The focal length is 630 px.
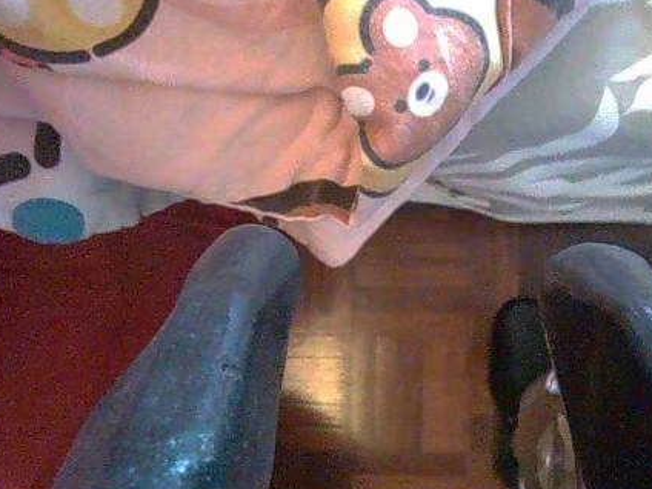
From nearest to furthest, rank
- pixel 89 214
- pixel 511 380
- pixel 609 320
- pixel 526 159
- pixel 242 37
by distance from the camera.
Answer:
pixel 609 320
pixel 242 37
pixel 89 214
pixel 526 159
pixel 511 380

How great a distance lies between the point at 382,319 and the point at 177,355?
2.041 feet

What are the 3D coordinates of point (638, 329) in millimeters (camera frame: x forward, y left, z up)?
(70, -37, -10)

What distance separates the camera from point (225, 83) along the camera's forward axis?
20.1 centimetres

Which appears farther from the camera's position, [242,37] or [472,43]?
[242,37]

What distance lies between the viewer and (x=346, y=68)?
0.575 ft

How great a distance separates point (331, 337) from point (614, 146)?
0.43 metres

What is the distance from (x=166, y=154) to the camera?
222 mm

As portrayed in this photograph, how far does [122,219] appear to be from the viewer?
0.27m

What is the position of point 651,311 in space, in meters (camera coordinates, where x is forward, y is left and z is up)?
(0.072, -0.039, -0.008)

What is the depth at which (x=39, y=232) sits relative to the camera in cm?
25.7

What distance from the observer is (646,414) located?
6.7 centimetres

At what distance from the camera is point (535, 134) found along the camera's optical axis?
0.977ft

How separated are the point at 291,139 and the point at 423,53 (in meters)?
0.06

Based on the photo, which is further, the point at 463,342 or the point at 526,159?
the point at 463,342

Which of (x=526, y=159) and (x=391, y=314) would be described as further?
(x=391, y=314)

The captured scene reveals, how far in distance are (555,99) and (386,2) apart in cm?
14.7

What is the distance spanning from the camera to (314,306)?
26.93 inches

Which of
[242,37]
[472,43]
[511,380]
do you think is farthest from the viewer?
[511,380]

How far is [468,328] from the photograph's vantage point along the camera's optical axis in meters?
0.68

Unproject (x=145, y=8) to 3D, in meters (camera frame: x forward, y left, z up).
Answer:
(0.188, 0.054, 0.070)

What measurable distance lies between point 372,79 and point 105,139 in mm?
102

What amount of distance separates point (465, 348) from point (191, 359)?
64.1cm
